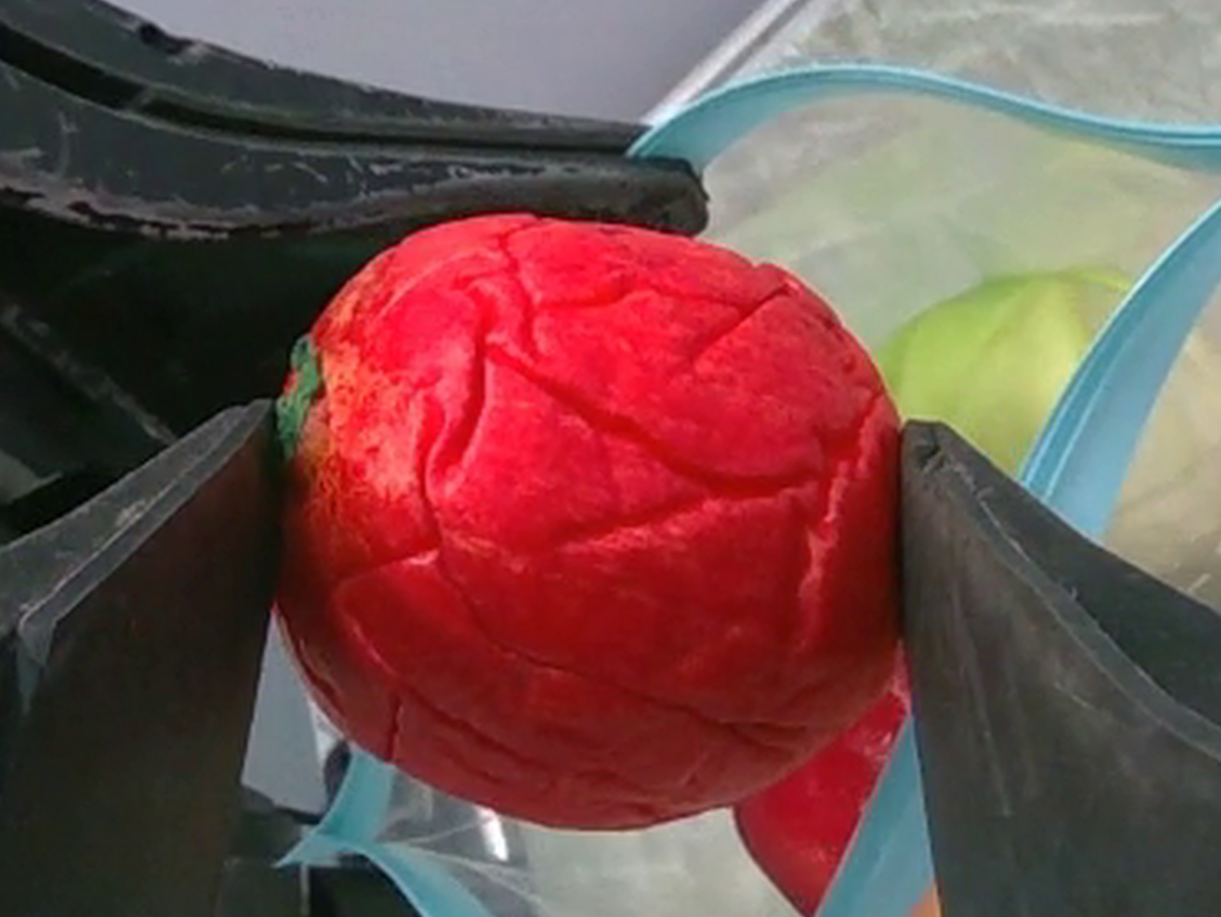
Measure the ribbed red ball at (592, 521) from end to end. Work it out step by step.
Actual size: about 5.7 cm
Endpoints: (288, 521), (895, 521)
Apparent size = 895 - 288 = 607 px
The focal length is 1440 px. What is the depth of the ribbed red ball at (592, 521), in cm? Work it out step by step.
Distance = focal length * actual size / apparent size = 1440 * 5.7 / 607 = 13.5 cm
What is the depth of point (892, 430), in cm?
14.0
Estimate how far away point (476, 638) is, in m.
0.125
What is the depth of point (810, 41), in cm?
55.4
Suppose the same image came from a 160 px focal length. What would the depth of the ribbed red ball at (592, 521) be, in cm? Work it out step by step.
Distance = focal length * actual size / apparent size = 160 * 5.7 / 607 = 1.5 cm
